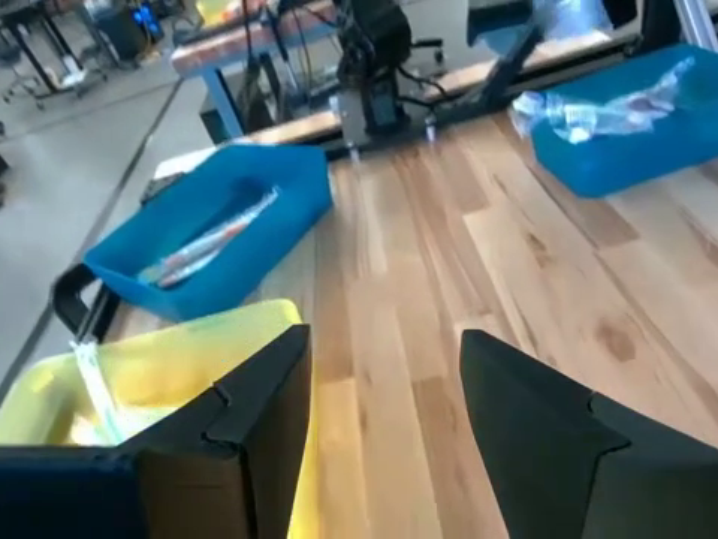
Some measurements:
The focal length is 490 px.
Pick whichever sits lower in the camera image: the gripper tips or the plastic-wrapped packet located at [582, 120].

The gripper tips are lower in the camera image.

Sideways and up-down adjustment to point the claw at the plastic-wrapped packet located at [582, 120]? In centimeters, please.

Just 20.3 cm right and 3.7 cm up.

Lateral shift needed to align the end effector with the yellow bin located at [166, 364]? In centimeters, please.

16.8 cm left or so.

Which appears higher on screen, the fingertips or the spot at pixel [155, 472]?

In the 2D image, the fingertips appear higher than the spot at pixel [155, 472].

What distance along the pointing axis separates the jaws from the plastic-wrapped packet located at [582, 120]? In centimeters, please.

35.9 cm more.

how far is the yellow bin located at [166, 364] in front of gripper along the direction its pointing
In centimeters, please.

It's 27.8 cm.

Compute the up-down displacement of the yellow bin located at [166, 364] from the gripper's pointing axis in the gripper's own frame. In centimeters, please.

Offset is 16.6 cm down.

